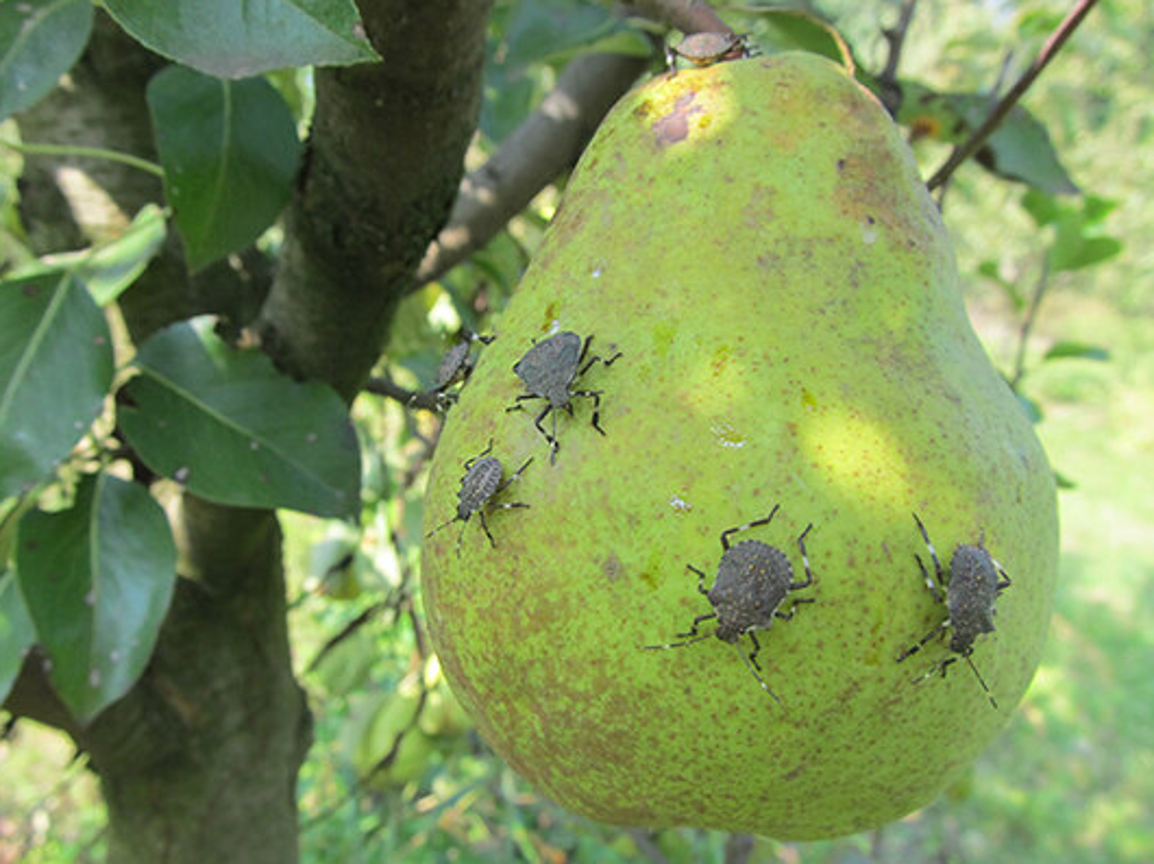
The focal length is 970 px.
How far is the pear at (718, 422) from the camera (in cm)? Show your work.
Edge pixels: (782, 51), (777, 842)
Real span ≈ 9.8 cm
Apparent span = √((782 − 777)² + (842 − 51)²) = 791 px
Depth = focal length × real span ÷ apparent span = 970 × 9.8 ÷ 791 = 12.0 cm
